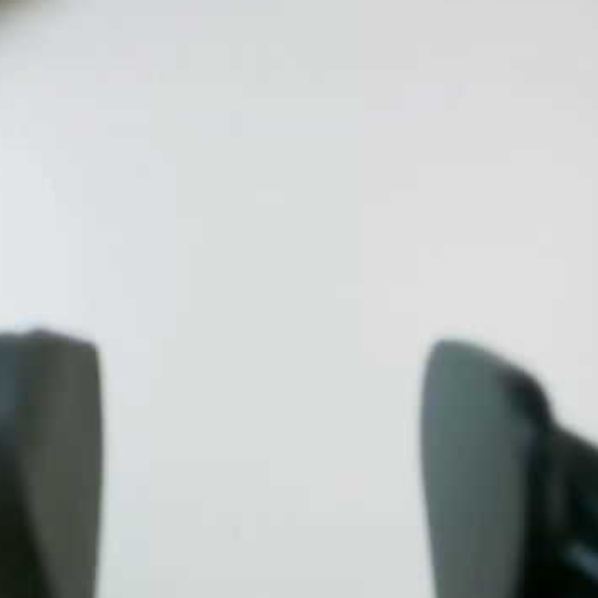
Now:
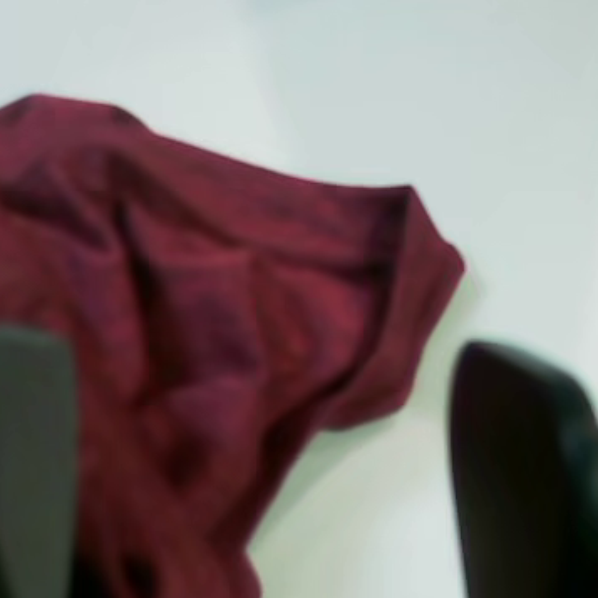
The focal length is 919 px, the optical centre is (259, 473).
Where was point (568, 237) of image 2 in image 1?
out of view
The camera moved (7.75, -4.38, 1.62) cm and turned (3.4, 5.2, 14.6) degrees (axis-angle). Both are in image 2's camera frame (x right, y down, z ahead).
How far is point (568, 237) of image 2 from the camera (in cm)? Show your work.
In image 1: out of view, so can't triangulate
Depth ≈ 27.5 cm
